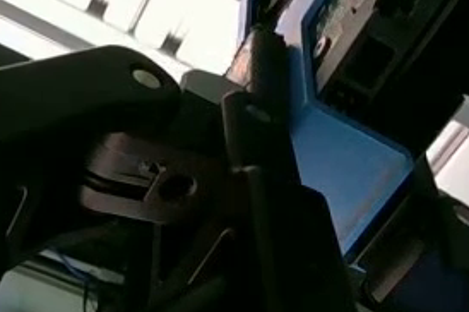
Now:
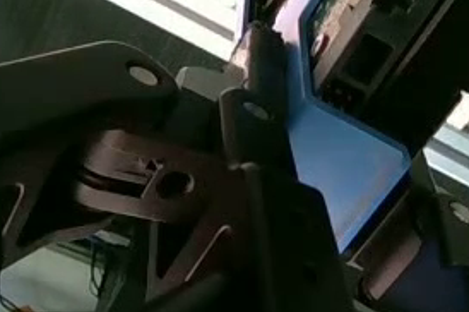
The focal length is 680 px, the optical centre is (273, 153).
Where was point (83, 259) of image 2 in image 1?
[74, 290]
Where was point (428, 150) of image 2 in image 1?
out of view
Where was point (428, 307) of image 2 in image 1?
on the gripper
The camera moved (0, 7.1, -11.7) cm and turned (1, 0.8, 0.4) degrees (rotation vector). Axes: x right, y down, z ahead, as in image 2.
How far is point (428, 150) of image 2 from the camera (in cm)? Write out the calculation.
Same point in image 1: out of view, so can't triangulate
Estimated depth ≈ 52.7 cm
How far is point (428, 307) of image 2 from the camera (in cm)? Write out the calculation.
Same point in image 1: it moves with the camera, so can't triangulate
Estimated depth ≈ 10.8 cm
